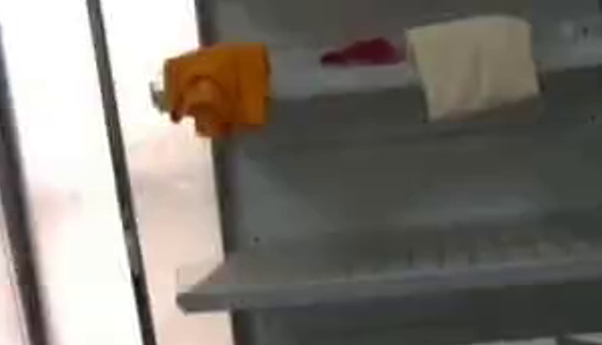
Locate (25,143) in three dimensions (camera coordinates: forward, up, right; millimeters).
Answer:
(1980, 74, -742)

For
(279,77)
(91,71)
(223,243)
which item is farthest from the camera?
(91,71)

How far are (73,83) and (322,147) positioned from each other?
2.526 feet

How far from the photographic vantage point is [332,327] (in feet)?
5.085

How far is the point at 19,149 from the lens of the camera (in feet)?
6.515

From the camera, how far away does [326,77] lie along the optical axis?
1177mm

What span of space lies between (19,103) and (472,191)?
4.148ft

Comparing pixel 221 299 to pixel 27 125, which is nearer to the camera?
pixel 221 299

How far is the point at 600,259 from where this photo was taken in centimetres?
107.3

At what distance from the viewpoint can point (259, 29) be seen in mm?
1585

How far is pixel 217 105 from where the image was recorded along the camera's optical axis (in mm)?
1178

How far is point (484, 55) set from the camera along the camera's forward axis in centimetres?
109.2

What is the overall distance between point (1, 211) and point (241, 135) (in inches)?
32.63

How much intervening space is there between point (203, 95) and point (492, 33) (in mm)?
498

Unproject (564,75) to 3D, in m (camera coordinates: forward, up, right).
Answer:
(1.404, 0.216, 0.579)

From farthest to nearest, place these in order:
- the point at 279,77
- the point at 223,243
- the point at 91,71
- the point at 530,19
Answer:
the point at 91,71 → the point at 223,243 → the point at 530,19 → the point at 279,77

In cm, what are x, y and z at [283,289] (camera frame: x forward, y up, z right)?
(119.8, -21.0, -2.7)

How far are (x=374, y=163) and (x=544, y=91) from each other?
1.358ft

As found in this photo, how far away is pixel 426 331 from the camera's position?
4.921 ft

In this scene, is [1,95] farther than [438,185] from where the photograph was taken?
Yes

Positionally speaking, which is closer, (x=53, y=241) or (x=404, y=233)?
(x=404, y=233)

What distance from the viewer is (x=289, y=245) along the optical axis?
1.493 meters

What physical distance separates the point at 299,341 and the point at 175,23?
869 millimetres
